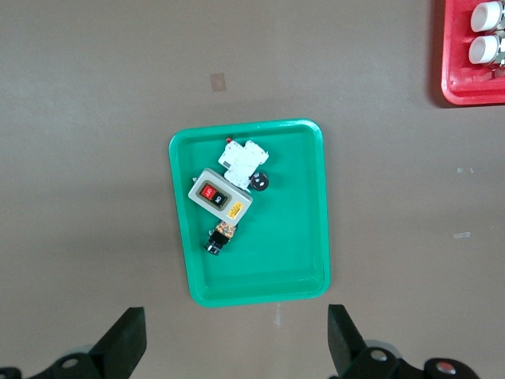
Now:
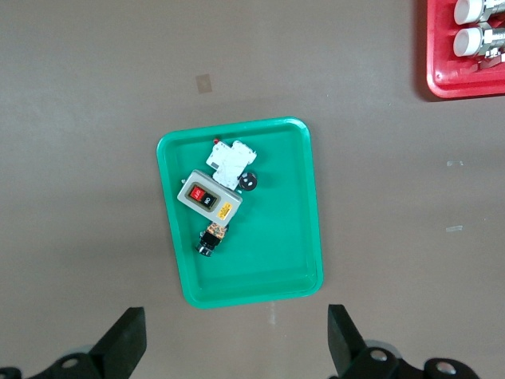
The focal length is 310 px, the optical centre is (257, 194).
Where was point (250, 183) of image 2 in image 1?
[261, 184]
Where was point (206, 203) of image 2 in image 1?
[216, 202]
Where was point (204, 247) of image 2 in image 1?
[213, 246]
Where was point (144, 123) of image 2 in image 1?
[156, 119]
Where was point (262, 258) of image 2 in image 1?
[270, 258]
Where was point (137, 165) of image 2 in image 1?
[148, 161]
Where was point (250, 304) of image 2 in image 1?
[255, 304]
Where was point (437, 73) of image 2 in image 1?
[451, 79]
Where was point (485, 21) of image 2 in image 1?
[502, 30]
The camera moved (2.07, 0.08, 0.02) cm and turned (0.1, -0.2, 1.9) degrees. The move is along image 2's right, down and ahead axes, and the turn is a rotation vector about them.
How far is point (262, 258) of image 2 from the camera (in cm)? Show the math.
Match in image 1: (270, 258)
Lens distortion: small
With the camera's turn undone = (270, 258) rotated by (-0.1, 0.2, -1.9) degrees = (273, 258)
Disparity in x = 273 - 262 = 11 px
Pixels from centre = 273 - 257 = 16 px
Depth = (focal length * move right - pixels from centre * move ahead) / disparity = (310 * 2.07 - 16 * 0.02) / 11 = (641.7 - 0.32) / 11 = 641.38 / 11 = 58.3 cm
